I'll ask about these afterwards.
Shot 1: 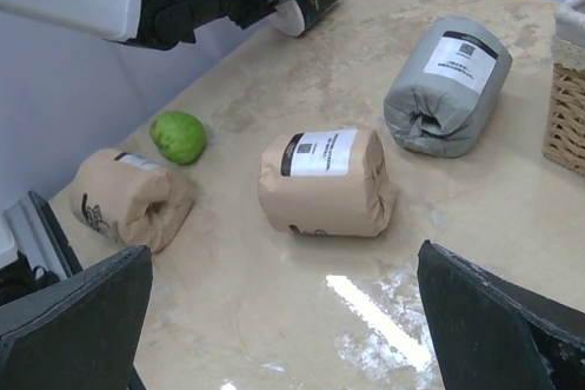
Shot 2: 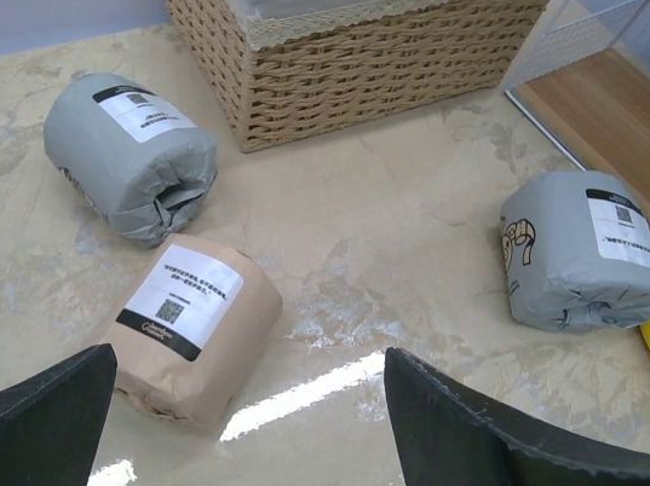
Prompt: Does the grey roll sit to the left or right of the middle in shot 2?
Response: Left.

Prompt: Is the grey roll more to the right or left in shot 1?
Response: Right.

